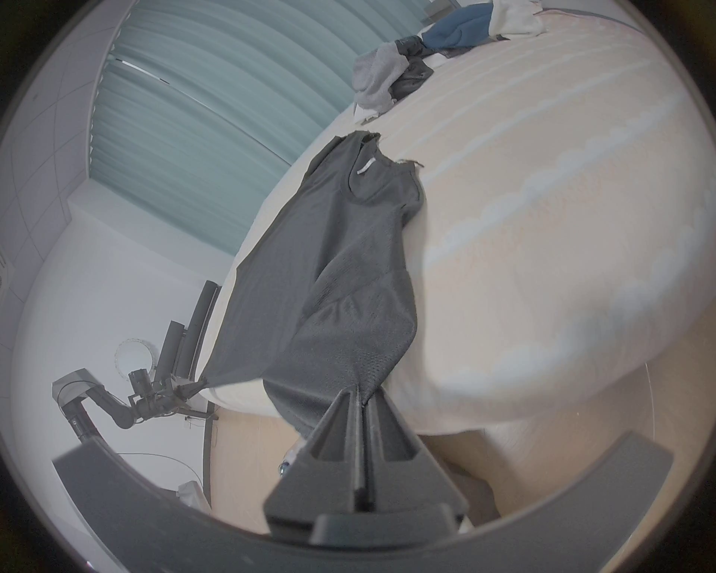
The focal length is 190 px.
Input: Find the distance between the surface at [525, 232] and the camera.
Output: 0.08 m
Input: Work out how far the surface at [422, 335] is from the camera's viewpoint.
Output: 0.10 m
Input: What is the depth value of the surface at [286, 167]?
Output: 1.48 m
Input: does the camera sit more than 0.9 m from the surface at [208, 308]
Output: yes
Input: Range to the surface at [308, 142]?
Output: 1.31 m
